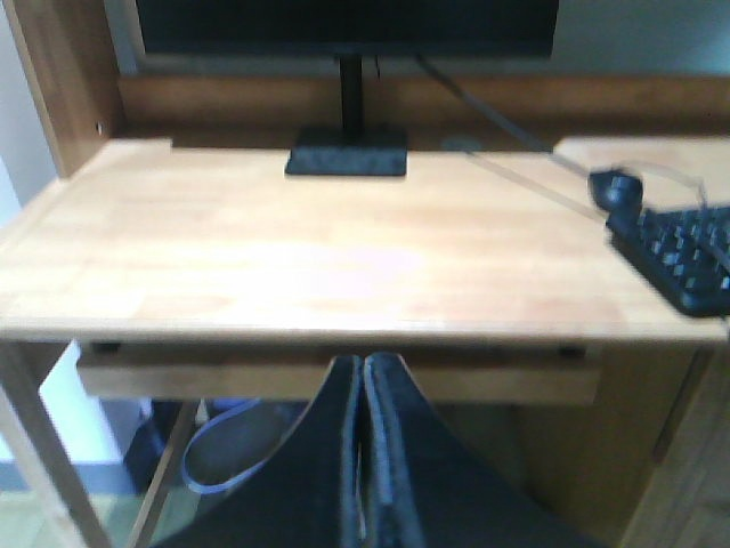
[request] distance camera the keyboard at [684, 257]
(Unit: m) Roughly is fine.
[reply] 0.57 meters
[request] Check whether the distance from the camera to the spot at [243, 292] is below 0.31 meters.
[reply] no
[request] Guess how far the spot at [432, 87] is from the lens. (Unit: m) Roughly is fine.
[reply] 0.94 meters
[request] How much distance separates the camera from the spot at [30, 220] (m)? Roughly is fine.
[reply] 0.70 meters
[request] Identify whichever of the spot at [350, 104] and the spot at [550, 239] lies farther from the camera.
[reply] the spot at [350, 104]
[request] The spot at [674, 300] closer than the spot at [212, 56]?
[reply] yes
